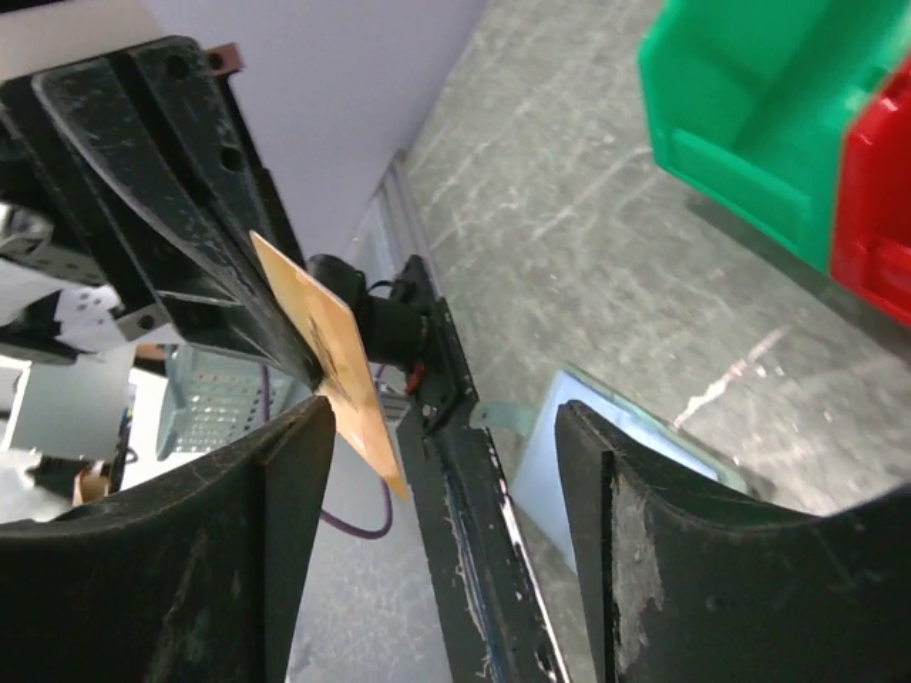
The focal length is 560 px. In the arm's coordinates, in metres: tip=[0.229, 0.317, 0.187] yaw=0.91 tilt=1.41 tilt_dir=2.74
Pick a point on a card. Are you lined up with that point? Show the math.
Card: pixel (336, 357)
Spot straight below the gripper: (806, 461)
Offset right in the image ≈ -0.020 m
Offset up in the image ≈ 0.012 m
Image right, in the arm's axes = (cos(yaw), sin(yaw)) = (cos(0.91), sin(0.91)) = (0.614, 0.790)
Image up, in the arm's axes = (-sin(yaw), cos(yaw)) = (-0.790, 0.614)
Move = offset right * image right + offset up * image up = -0.020 * (0.614, 0.790) + 0.012 * (-0.790, 0.614) = (-0.022, -0.008) m
Target = tip + move = (0.229, 0.317) + (-0.022, -0.008) = (0.207, 0.309) m
Length of the move = sqrt((-0.022)^2 + (-0.008)^2) = 0.023 m
Lined up (within 0.02 m)? 0.023 >= 0.02, so no
